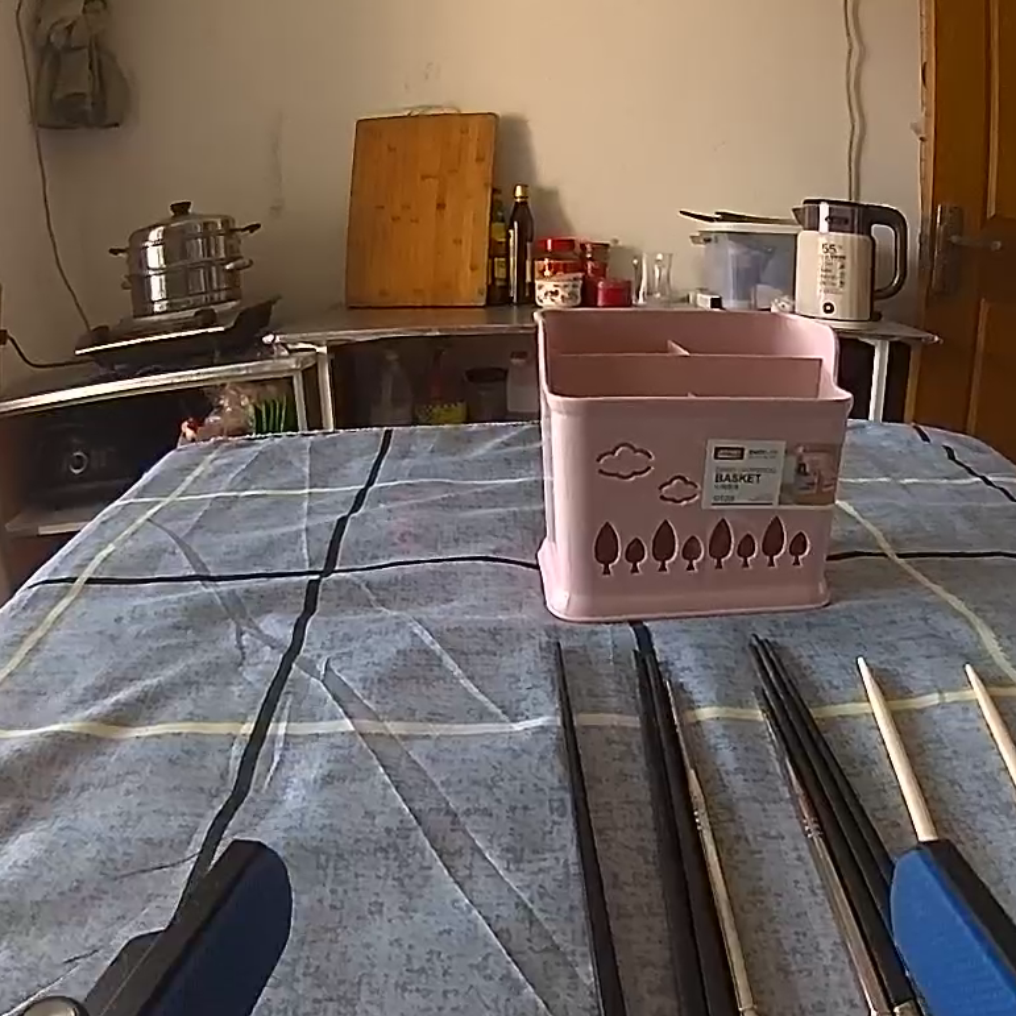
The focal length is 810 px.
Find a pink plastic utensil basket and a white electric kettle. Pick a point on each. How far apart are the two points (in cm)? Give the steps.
Pink plastic utensil basket: pixel (695, 435), depth ≈ 36.5 cm
White electric kettle: pixel (834, 251), depth ≈ 128.9 cm
Gap across the image ≈ 69.0 cm
Depth gap = 128.9 - 36.5 = 92.4 cm
Total distance = sqrt(gap across the image^2 + depth gap^2) = sqrt(69.0^2 + 92.4^2) = 115.3 cm
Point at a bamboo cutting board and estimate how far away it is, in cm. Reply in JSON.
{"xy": [423, 173], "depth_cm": 151.0}
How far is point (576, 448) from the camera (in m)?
0.363
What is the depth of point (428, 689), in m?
0.336
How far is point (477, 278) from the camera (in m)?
1.596
